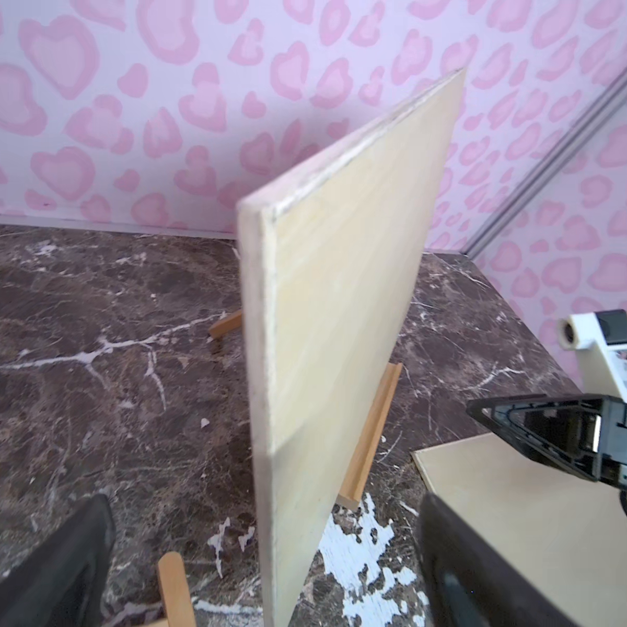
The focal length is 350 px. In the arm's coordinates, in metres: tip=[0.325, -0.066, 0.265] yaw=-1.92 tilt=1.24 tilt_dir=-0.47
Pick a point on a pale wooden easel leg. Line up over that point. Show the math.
Pale wooden easel leg: at (175, 593)
Going straight down, the gripper lands at: (150, 611)
Offset right in the image: about 0.013 m
Offset up in the image: about 0.007 m
Image right, in the arm's axes = (cos(yaw), sin(yaw)) = (cos(-1.92), sin(-1.92)) = (-0.342, -0.940)
Image up, in the arm's axes = (-sin(yaw), cos(yaw)) = (0.940, -0.342)
Move = offset right * image right + offset up * image up = 0.013 * (-0.342, -0.940) + 0.007 * (0.940, -0.342) = (0.002, -0.015) m
New position = tip + move = (0.325, -0.066) + (0.002, -0.015) = (0.327, -0.081) m
Distance to move = sqrt(0.002^2 + (-0.015)^2) = 0.015 m
Lined up before moving (within 0.02 m)? 0.015 < 0.02, so yes
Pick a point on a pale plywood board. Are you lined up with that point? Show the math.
Pale plywood board: at (332, 227)
Going straight down, the gripper lands at: (150, 611)
Offset right in the image: about 0.004 m
Offset up in the image: about 0.058 m
Image right, in the arm's axes = (cos(yaw), sin(yaw)) = (cos(-1.92), sin(-1.92)) = (-0.342, -0.940)
Image up, in the arm's axes = (-sin(yaw), cos(yaw)) = (0.940, -0.342)
Move = offset right * image right + offset up * image up = 0.004 * (-0.342, -0.940) + 0.058 * (0.940, -0.342) = (0.053, -0.024) m
New position = tip + move = (0.325, -0.066) + (0.053, -0.024) = (0.378, -0.090) m
Distance to move = sqrt(0.053^2 + (-0.024)^2) = 0.058 m
Lined up (within 0.02 m)? 0.058 >= 0.02, so no
